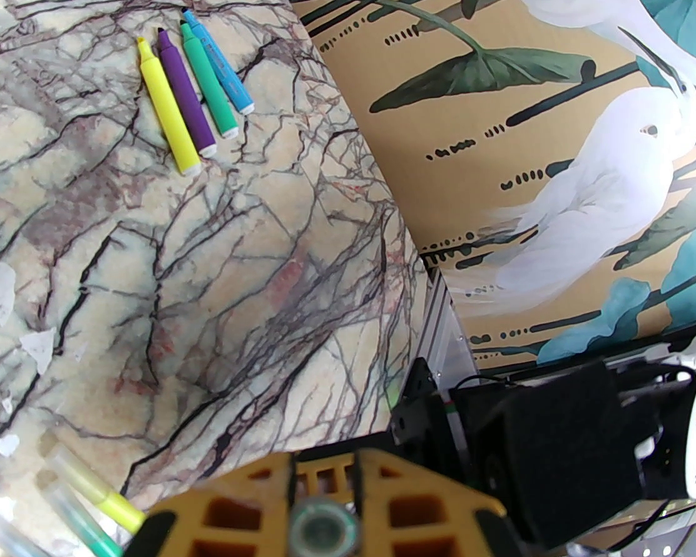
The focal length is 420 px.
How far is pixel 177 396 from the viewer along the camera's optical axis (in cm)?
23.5

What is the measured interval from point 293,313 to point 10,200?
9.52 inches

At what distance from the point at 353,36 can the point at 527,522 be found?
24.99 inches

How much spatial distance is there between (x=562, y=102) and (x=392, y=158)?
0.288 metres

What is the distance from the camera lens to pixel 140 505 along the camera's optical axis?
18.8 centimetres

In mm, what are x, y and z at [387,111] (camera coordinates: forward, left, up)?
(604, -62, 254)

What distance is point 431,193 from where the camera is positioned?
25.78 inches

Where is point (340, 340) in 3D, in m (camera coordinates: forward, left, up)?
(0.403, 0.007, -0.060)

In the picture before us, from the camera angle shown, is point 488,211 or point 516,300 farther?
point 516,300

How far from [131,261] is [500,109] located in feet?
1.760

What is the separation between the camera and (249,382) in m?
0.291

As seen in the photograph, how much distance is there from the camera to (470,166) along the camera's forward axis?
0.610 metres

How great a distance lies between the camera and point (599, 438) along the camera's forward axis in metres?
0.078

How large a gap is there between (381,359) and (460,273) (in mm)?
312

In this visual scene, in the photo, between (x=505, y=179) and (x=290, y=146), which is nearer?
(x=290, y=146)

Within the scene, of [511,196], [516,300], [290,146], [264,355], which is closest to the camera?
[264,355]

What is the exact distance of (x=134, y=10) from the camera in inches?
9.90

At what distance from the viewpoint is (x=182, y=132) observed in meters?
0.266

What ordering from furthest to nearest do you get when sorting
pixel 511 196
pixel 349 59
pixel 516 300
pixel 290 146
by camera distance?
pixel 516 300
pixel 511 196
pixel 349 59
pixel 290 146

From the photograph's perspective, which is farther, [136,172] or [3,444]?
[136,172]

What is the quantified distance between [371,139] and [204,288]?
0.446m

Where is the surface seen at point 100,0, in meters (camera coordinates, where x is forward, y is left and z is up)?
(0.221, 0.188, 0.214)

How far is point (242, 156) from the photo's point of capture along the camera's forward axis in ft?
1.113
